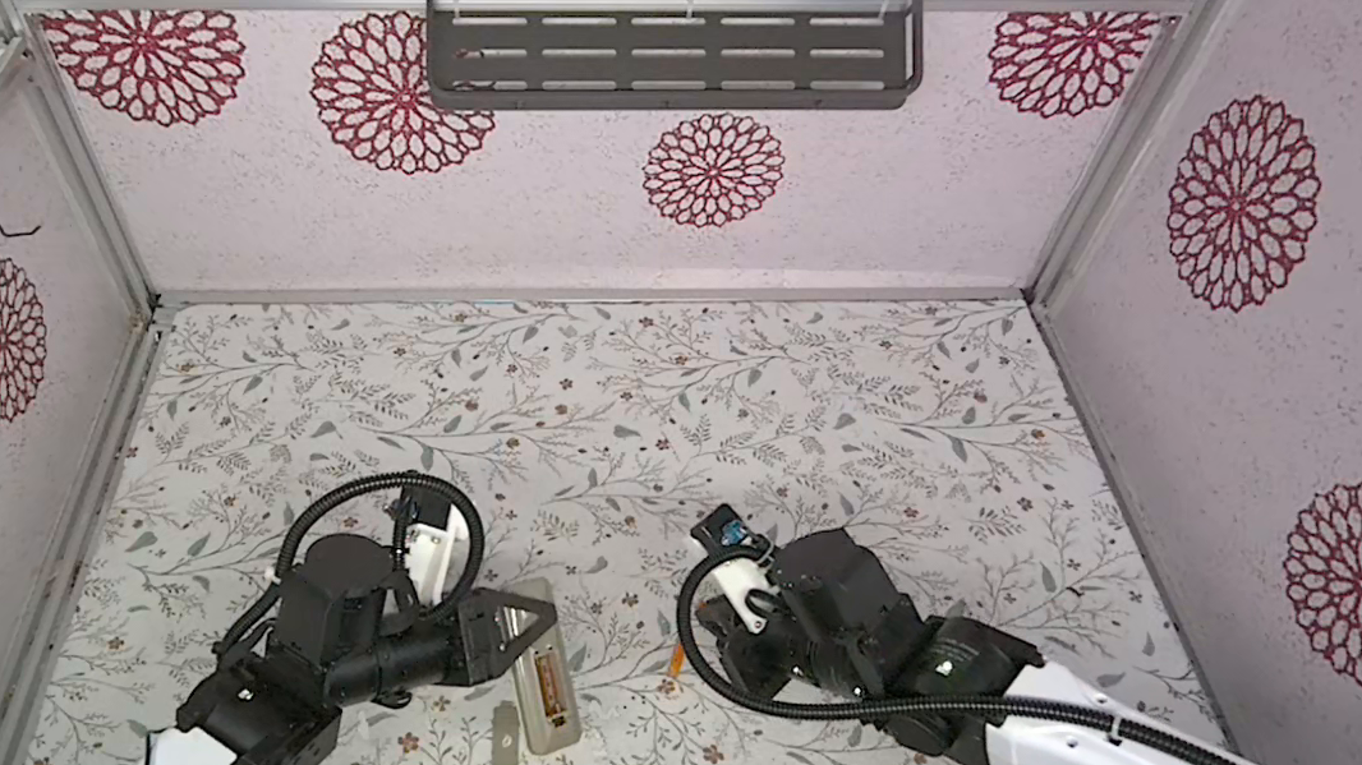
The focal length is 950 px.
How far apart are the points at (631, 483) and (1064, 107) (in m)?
0.65
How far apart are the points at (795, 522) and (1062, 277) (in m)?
0.53
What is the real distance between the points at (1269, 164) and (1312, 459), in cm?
28.1
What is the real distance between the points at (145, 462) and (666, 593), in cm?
60.4
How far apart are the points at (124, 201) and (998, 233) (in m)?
1.09
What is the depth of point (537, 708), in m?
0.73
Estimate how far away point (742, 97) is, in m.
0.95
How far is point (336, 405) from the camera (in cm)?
113.1
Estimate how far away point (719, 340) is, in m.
1.20
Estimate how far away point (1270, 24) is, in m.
0.89
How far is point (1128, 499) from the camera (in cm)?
109.8
